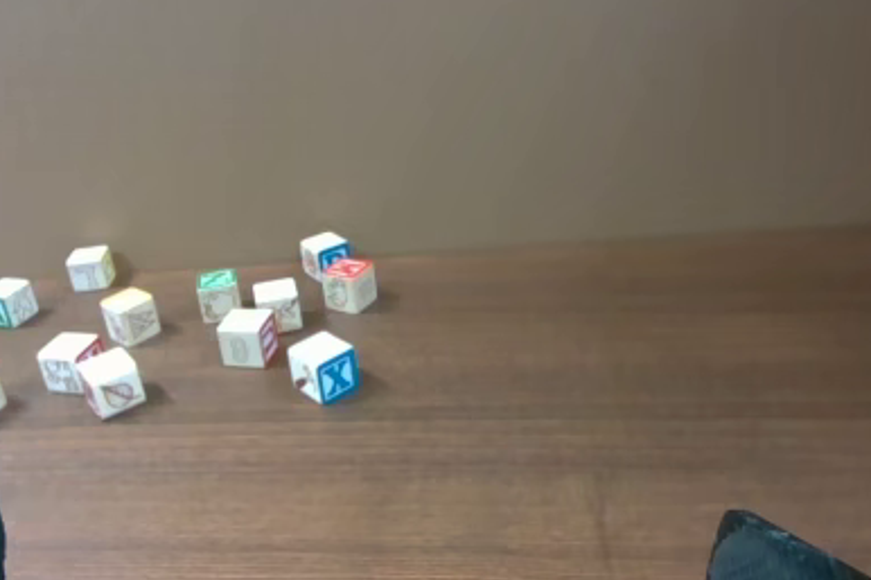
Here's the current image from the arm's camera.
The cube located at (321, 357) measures 0.041 m across.
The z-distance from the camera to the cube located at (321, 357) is 0.446 m.
